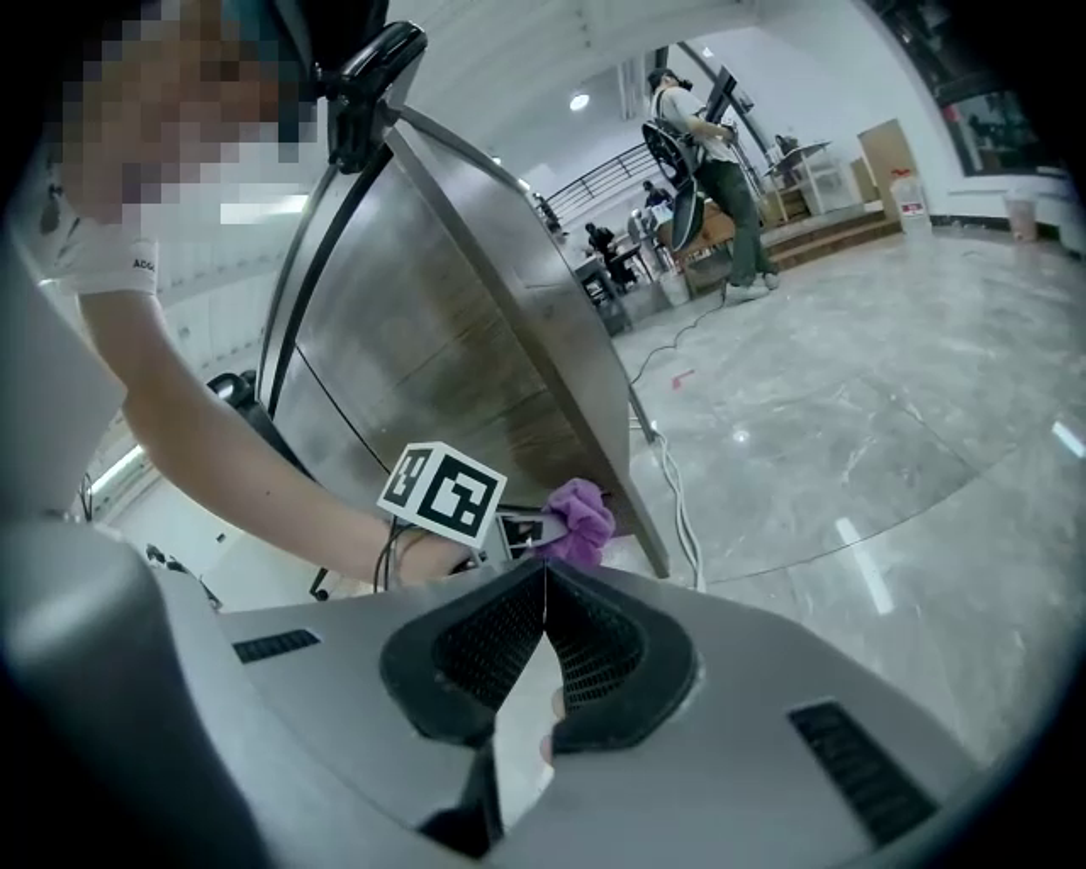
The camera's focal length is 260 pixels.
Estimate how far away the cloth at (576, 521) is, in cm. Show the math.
Real size ≈ 8.5 cm
Endpoints: (543, 511), (613, 533)
Size in the image = sqrt((613 - 543)^2 + (533 - 511)^2) = 73 px
Depth = focal length * real size / size in the image = 260 * 8.5 / 73 = 30.3 cm
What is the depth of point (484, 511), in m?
0.200
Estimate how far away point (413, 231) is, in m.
0.201
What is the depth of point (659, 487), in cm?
55.5
